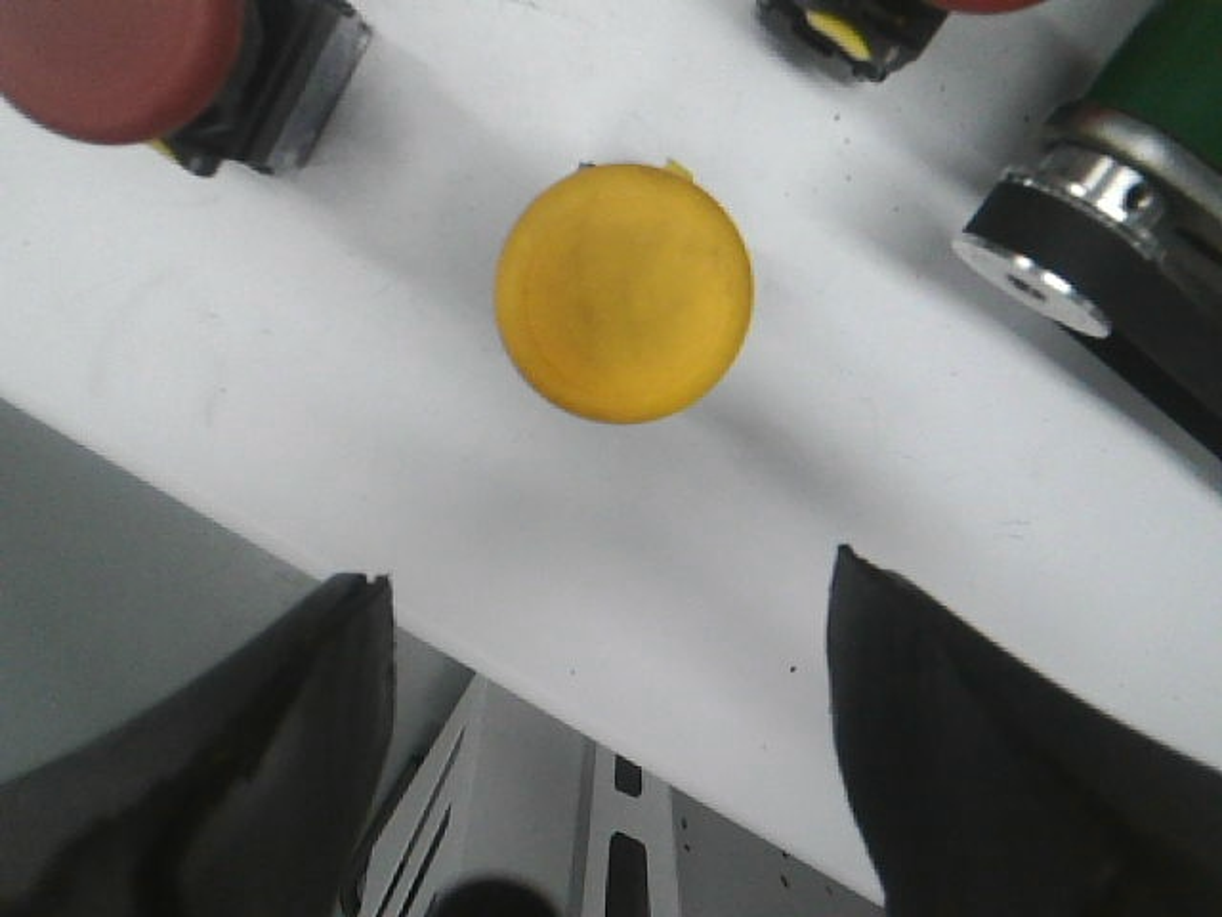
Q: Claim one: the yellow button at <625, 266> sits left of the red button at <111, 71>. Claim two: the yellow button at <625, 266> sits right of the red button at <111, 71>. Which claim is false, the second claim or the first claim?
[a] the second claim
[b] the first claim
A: b
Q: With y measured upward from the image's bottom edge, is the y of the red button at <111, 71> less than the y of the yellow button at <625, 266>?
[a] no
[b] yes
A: a
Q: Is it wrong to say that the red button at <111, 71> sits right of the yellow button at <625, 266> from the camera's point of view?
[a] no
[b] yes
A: b
